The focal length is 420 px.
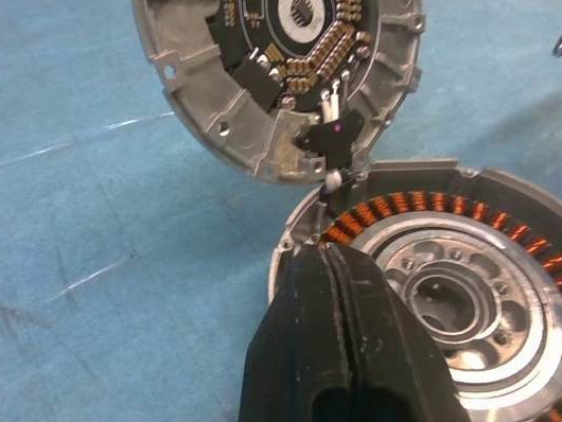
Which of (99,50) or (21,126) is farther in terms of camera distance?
(99,50)

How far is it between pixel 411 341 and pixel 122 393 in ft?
0.310

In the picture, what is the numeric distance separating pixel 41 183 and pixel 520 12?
29.2 cm

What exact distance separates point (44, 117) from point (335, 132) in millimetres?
151

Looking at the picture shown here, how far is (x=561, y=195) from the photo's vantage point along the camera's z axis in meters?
0.172

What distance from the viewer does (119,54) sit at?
23.3cm

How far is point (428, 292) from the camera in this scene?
0.374 feet

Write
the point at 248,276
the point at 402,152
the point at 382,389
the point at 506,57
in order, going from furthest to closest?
1. the point at 506,57
2. the point at 402,152
3. the point at 248,276
4. the point at 382,389

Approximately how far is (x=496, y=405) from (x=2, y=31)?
0.302 m

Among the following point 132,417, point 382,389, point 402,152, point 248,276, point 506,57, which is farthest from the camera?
point 506,57

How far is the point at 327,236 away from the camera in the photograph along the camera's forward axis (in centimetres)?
12.3

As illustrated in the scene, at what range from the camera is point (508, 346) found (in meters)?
0.103

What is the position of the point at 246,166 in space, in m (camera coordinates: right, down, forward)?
(-0.009, -0.011, 0.110)

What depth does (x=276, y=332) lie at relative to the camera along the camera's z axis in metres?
0.071

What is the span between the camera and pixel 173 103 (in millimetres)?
96

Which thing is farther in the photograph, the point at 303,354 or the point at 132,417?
the point at 132,417

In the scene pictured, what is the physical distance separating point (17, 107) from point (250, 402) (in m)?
0.204

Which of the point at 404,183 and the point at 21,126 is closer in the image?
the point at 404,183

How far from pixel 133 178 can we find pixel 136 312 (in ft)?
0.202

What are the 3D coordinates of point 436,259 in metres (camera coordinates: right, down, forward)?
(0.044, 0.014, 0.118)

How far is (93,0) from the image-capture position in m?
0.271

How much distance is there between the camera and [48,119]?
19.9cm

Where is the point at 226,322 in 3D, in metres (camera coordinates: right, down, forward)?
(-0.018, 0.037, 0.136)
